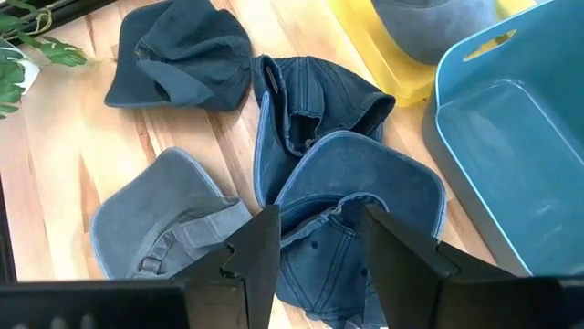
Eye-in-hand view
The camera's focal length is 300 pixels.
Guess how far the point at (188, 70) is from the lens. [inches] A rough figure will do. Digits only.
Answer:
16
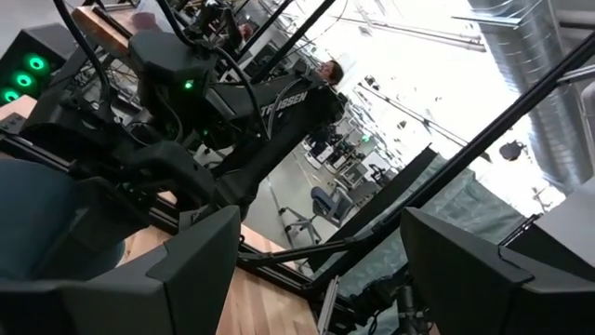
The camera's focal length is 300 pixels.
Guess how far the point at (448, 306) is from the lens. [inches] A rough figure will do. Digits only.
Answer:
3
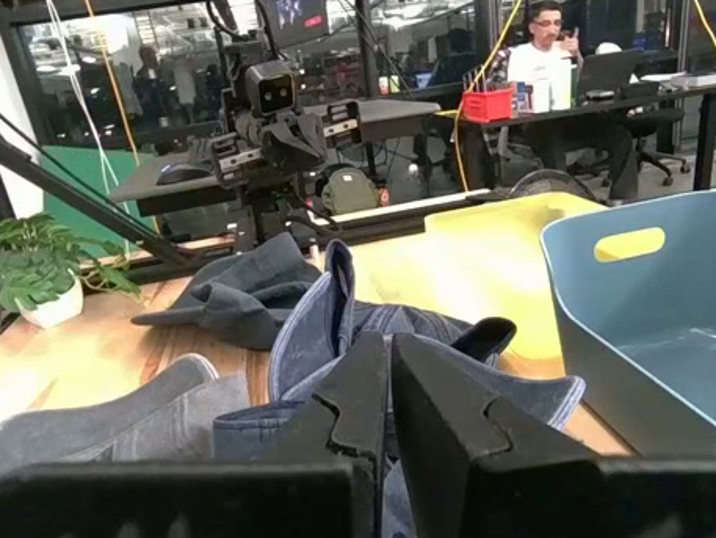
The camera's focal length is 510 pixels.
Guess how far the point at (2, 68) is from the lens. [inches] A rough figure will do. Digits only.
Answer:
128
